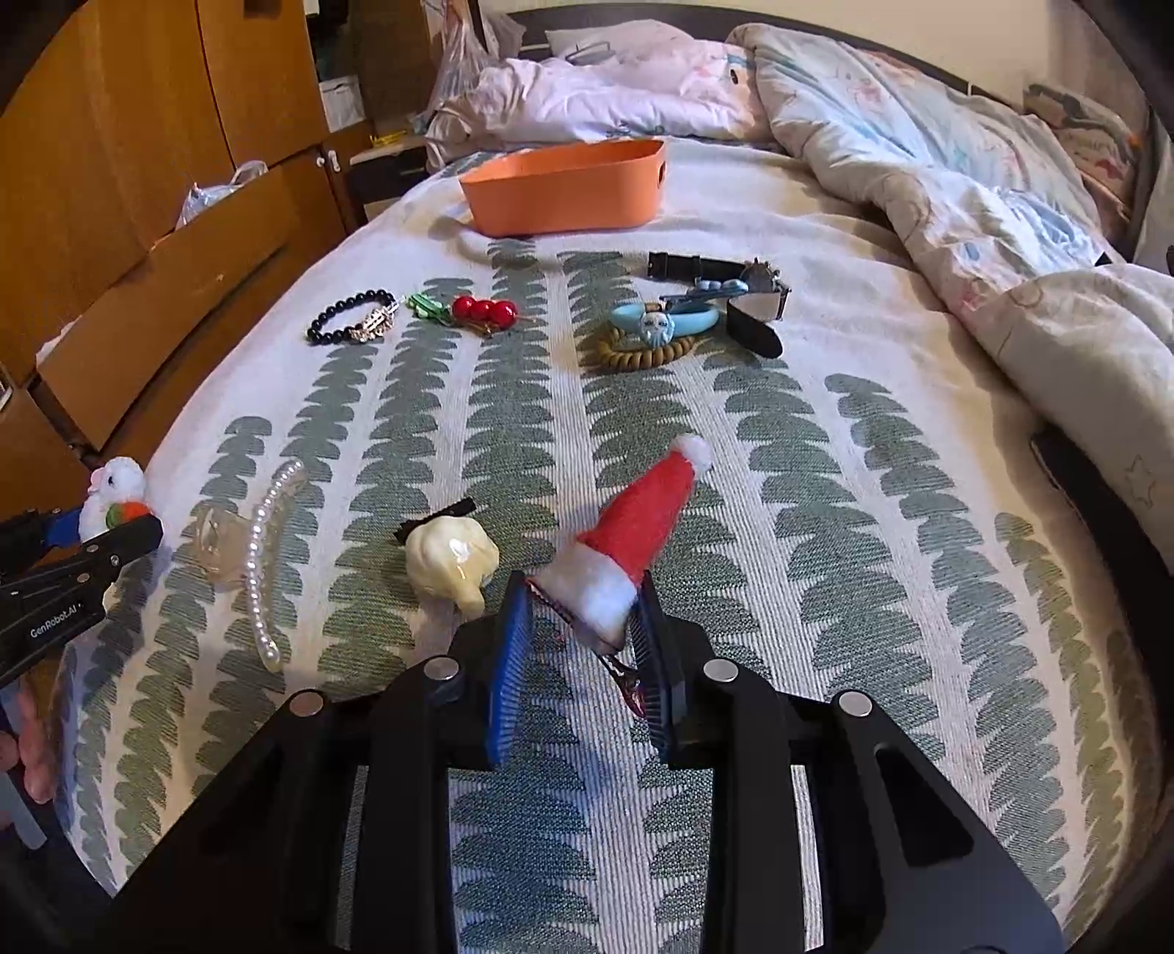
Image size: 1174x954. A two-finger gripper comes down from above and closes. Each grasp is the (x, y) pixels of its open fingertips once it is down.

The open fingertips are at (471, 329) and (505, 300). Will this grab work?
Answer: Yes

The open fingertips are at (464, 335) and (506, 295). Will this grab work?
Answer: Yes

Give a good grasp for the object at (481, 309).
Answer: [[459, 335], [506, 294]]

